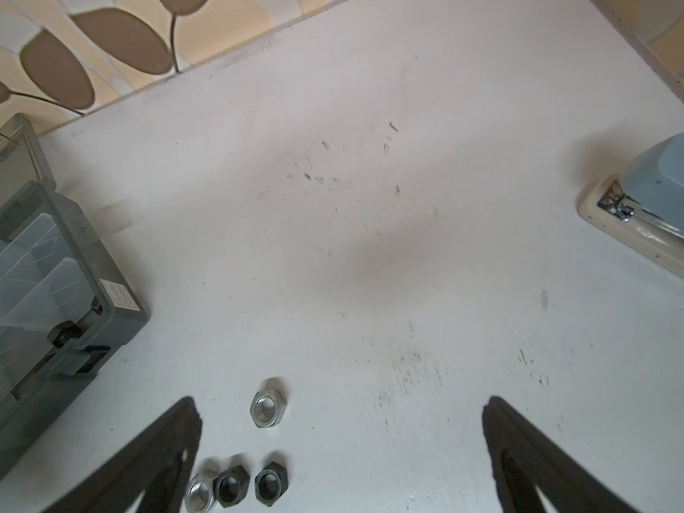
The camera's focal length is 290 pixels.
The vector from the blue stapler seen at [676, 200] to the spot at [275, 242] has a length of 28.2 cm.
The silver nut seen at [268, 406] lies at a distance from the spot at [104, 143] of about 38.2 cm.
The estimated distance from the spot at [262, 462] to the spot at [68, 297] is 23.2 cm.
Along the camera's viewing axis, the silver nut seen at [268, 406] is 23.5 cm out.
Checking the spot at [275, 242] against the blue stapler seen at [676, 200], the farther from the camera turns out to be the spot at [275, 242].
